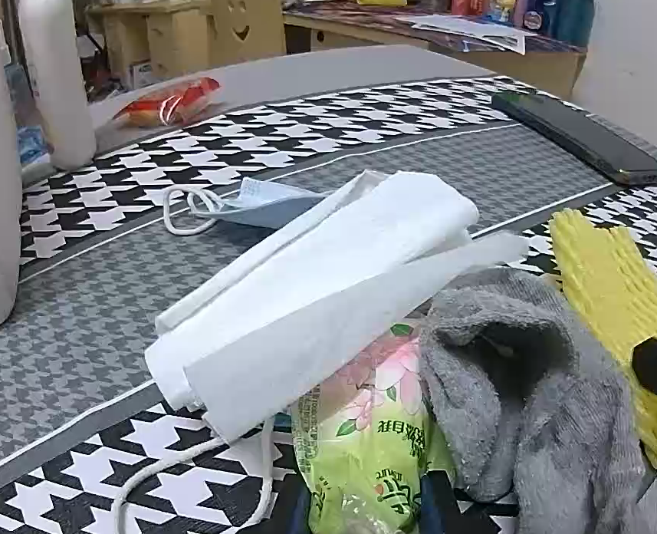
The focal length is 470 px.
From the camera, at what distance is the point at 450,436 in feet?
0.346

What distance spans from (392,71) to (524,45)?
46.9 centimetres

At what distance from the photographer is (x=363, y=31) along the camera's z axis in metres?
0.790

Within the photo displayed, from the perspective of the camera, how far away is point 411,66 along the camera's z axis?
0.511 m

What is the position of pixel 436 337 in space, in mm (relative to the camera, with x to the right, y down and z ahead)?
(26, 17, 113)

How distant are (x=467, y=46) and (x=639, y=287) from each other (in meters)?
0.652

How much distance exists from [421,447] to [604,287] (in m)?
0.110

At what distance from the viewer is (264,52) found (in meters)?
1.059

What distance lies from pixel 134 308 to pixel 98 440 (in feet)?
0.207

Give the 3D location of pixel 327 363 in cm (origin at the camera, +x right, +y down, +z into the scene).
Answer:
(0.0, 2.3, 11.0)

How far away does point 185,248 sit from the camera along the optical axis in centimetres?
21.7

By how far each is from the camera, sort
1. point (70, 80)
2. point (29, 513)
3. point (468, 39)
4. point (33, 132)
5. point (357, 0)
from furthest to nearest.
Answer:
point (357, 0) → point (468, 39) → point (33, 132) → point (70, 80) → point (29, 513)

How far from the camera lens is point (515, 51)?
735mm

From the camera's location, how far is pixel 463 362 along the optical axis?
0.111 m

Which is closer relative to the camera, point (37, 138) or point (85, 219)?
point (85, 219)

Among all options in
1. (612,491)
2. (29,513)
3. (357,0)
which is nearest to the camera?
(612,491)

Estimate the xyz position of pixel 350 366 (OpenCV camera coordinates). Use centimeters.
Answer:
(0.6, 2.7, 12.5)

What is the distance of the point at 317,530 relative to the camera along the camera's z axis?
0.319 feet

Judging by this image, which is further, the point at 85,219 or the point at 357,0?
the point at 357,0

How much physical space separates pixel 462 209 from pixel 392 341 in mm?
49

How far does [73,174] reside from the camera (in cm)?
29.8

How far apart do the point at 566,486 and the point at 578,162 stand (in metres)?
0.290

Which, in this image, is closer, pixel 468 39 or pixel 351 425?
pixel 351 425
